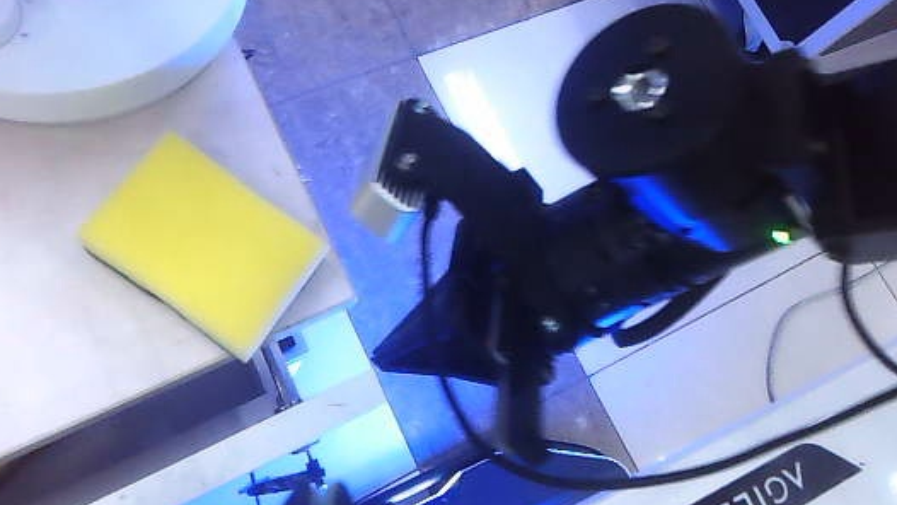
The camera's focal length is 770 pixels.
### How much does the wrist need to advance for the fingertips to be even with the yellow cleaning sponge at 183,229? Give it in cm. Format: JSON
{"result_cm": 25.0}

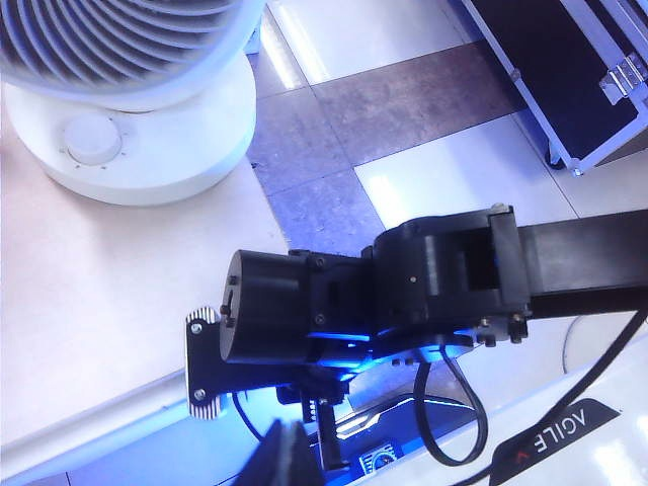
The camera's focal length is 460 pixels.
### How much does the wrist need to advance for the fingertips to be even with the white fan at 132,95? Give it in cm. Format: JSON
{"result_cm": 22.0}

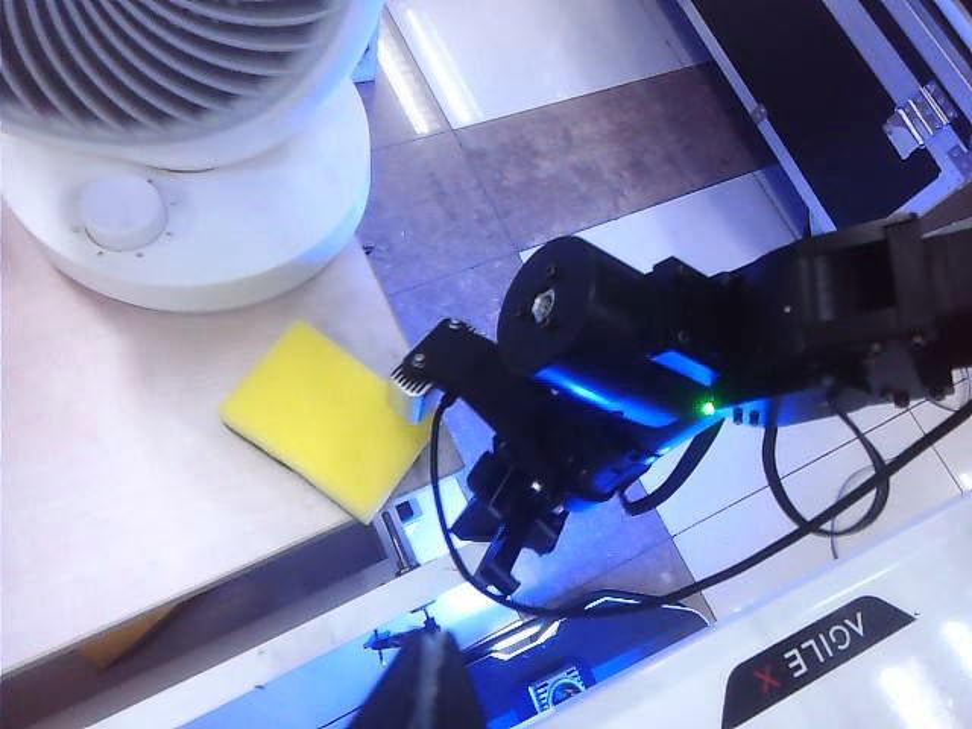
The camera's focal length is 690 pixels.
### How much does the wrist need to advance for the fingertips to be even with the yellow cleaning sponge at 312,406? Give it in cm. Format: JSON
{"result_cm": 25.0}

